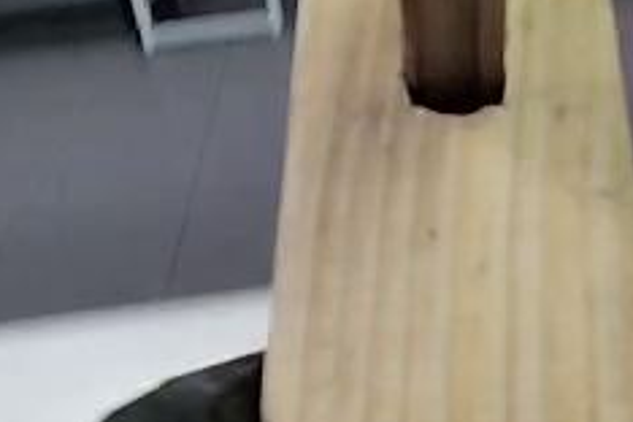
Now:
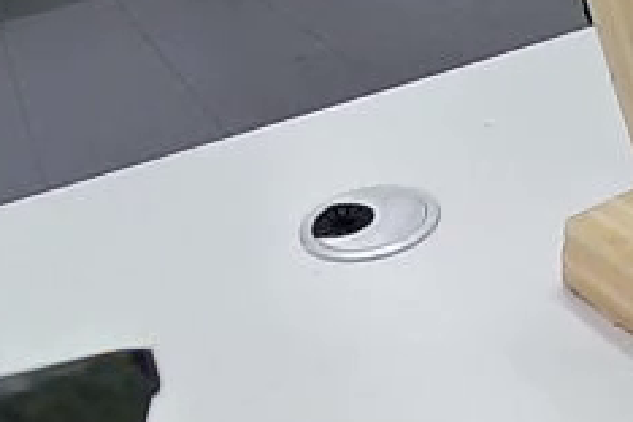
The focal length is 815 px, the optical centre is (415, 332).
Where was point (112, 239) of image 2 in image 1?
out of view
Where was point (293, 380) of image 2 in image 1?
out of view
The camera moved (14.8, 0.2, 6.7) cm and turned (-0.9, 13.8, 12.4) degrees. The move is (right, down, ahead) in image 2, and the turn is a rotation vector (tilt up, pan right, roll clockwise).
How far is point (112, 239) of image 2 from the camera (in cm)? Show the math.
In image 1: out of view, so can't triangulate
Depth: about 39.2 cm
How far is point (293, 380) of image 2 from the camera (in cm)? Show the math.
In image 1: out of view, so can't triangulate
Depth: about 30.2 cm
